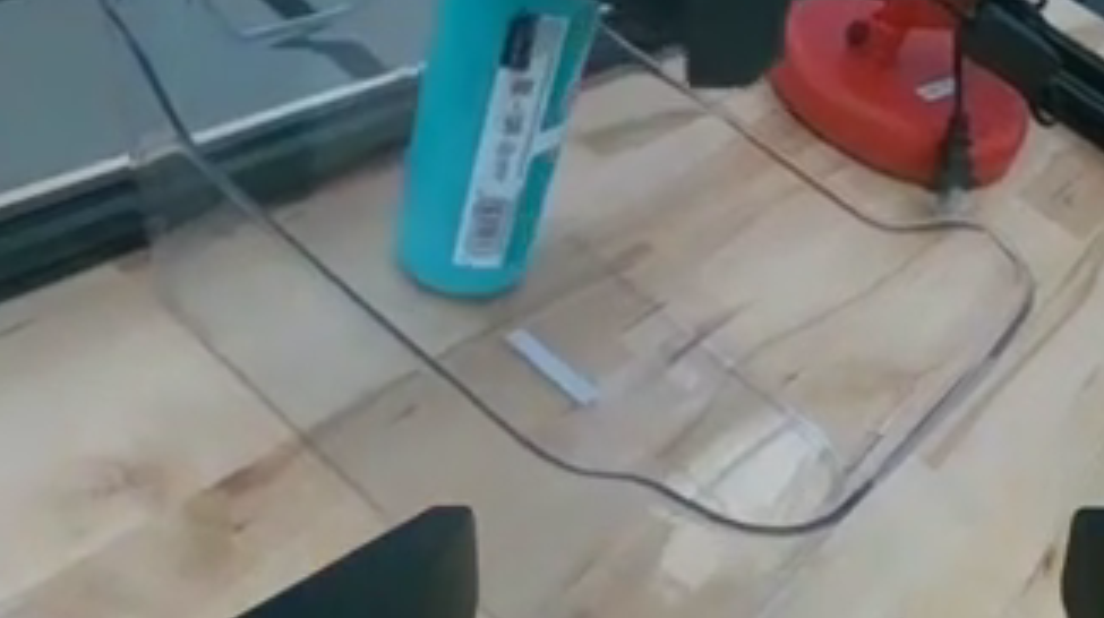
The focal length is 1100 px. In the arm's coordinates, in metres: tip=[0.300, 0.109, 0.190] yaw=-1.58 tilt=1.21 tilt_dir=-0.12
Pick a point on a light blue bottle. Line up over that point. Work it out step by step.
Light blue bottle: pixel (494, 113)
Spot straight below the gripper: below the picture
Error right in the picture ≈ -0.045 m
Error up in the picture ≈ 0.233 m
Picture right, in the arm's axes = (cos(yaw), sin(yaw)) = (cos(-1.58), sin(-1.58)) = (-0.009, -1.000)
Picture up, in the arm's axes = (-sin(yaw), cos(yaw)) = (1.000, -0.009)
Move = error right × picture right + error up × picture up = -0.045 × (-0.009, -1.000) + 0.233 × (1.000, -0.009) = (0.233, 0.043) m
Target = tip + move = (0.300, 0.109) + (0.233, 0.043) = (0.533, 0.152) m
Distance to move = √(0.233² + 0.043²) = 0.237 m
Lined up to begin with (within 0.02 m)? 0.237 ≥ 0.02, so no
